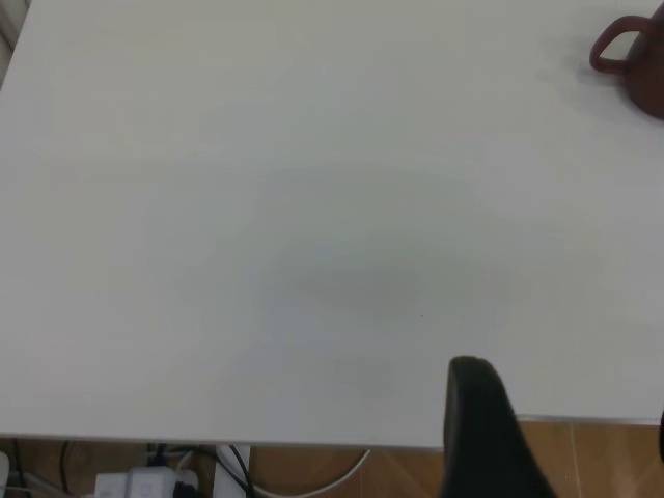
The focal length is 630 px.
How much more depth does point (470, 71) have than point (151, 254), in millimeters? 81
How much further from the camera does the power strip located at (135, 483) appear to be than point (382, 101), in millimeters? 696
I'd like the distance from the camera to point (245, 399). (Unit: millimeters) 455
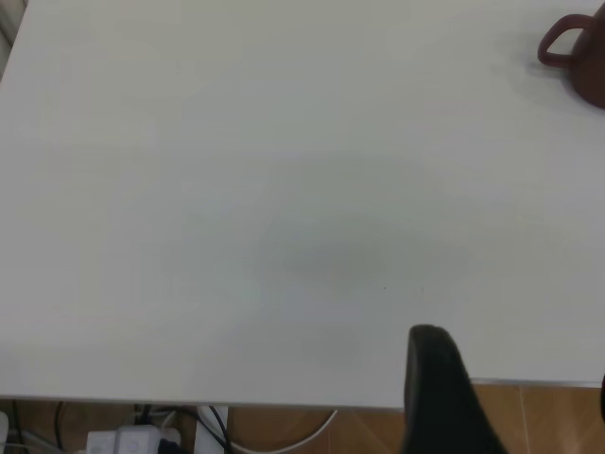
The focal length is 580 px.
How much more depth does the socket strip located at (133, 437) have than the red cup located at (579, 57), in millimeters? 715
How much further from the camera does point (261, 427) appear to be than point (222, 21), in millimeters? 780
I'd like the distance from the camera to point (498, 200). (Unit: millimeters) 518
